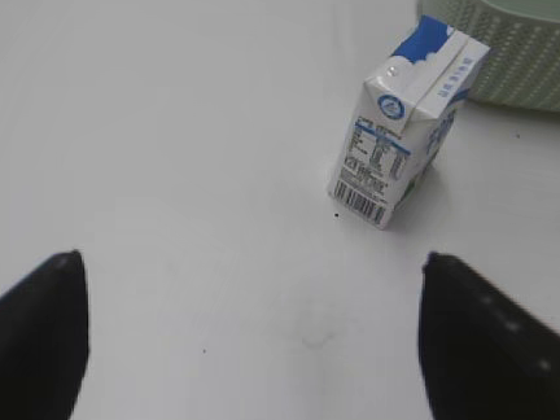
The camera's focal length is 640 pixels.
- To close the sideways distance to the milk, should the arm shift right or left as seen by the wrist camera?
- right
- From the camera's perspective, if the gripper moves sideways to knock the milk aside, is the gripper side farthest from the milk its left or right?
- left
